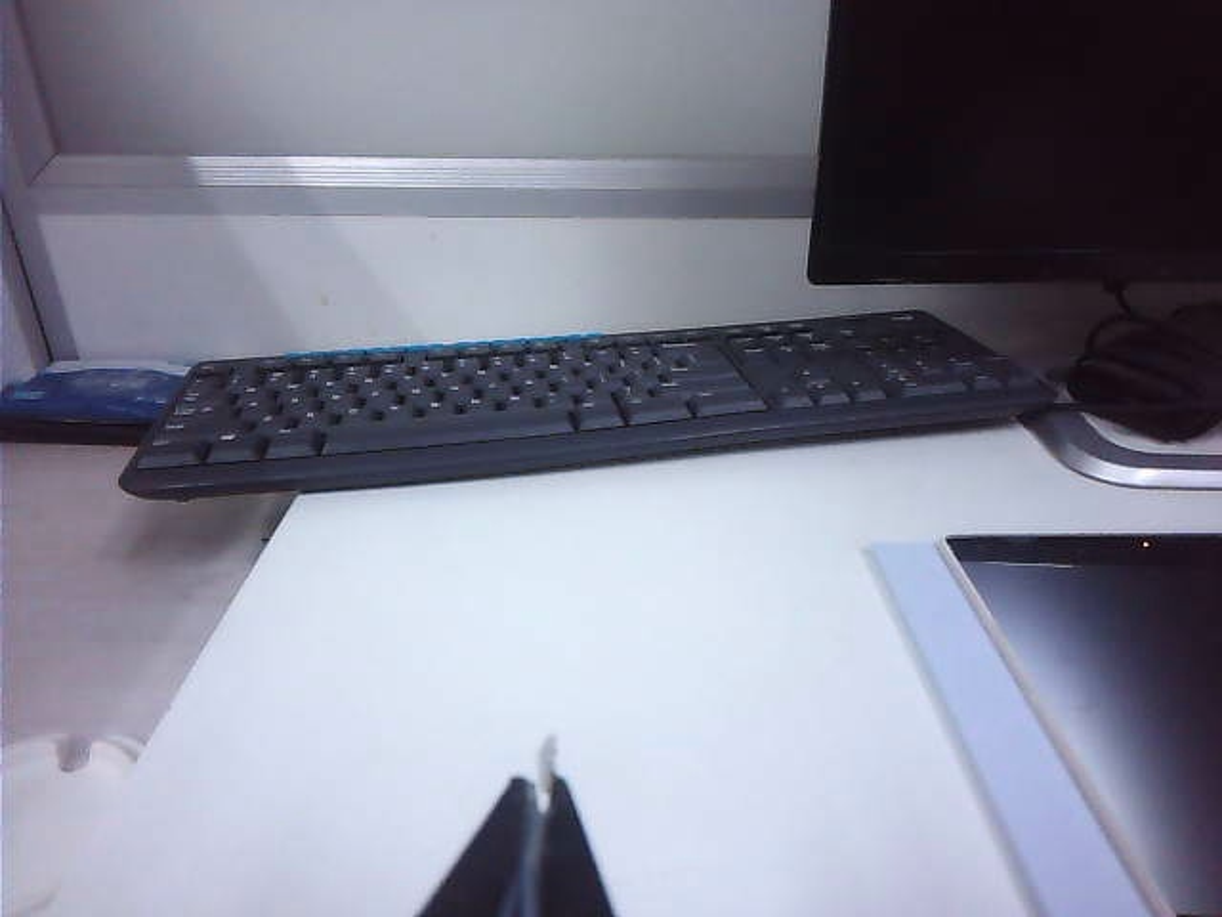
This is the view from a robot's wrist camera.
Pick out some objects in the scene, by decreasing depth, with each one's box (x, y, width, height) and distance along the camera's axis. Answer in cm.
blue plastic packet: [0, 361, 189, 63], 54.9 cm
black keyboard: [120, 311, 932, 188], 41.4 cm
black monitor: [808, 0, 414, 283], 38.0 cm
black tablet: [947, 535, 275, 382], 29.7 cm
light blue folder: [871, 544, 288, 373], 22.3 cm

